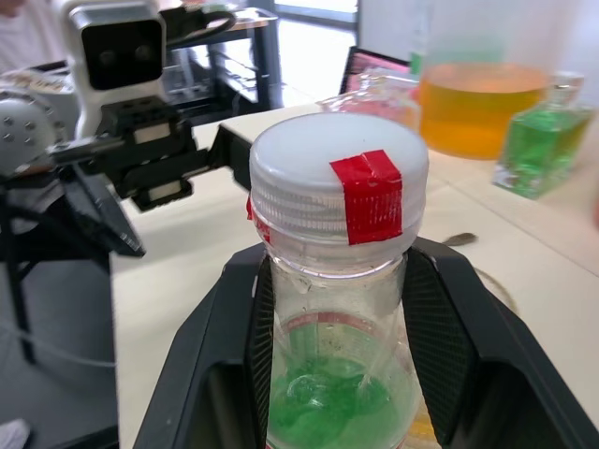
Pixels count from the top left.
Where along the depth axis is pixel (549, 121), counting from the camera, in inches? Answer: Measured from the camera, pixel (549, 121) is 15.3 inches away.
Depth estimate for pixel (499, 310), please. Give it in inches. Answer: From the viewpoint of this photo, pixel (499, 310) is 2.5 inches away.
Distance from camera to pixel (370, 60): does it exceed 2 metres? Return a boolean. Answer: False
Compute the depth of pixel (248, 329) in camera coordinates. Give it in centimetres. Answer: Pixel (248, 329) sits 6.2 centimetres from the camera.
